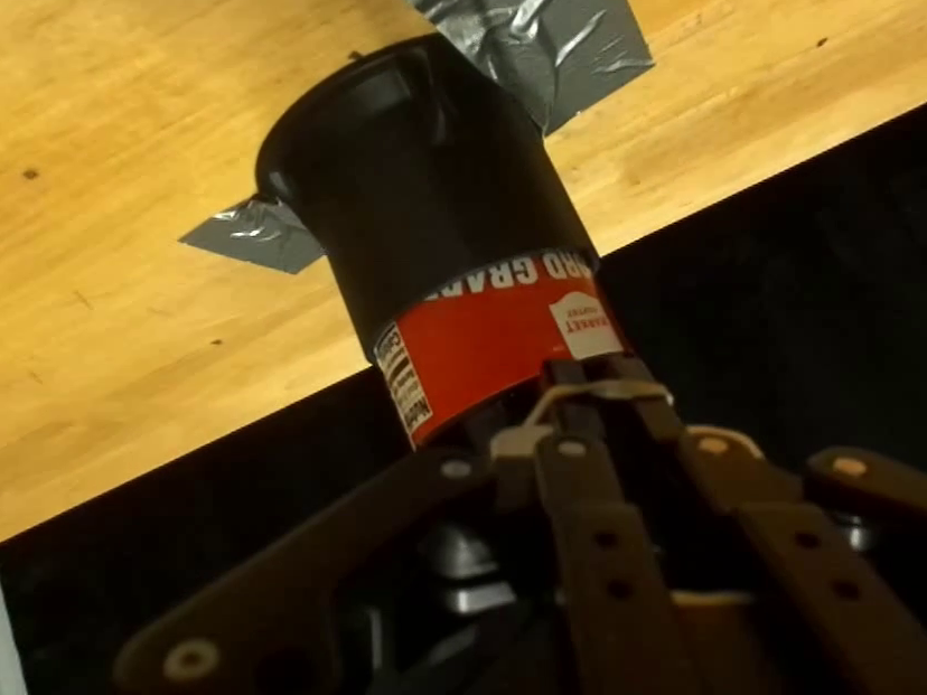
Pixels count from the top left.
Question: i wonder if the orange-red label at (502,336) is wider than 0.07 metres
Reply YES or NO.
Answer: NO.

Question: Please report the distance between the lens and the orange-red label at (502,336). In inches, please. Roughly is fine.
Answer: That's 9 inches.

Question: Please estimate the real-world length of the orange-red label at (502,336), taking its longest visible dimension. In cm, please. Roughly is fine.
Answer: It comes to about 7 centimetres.

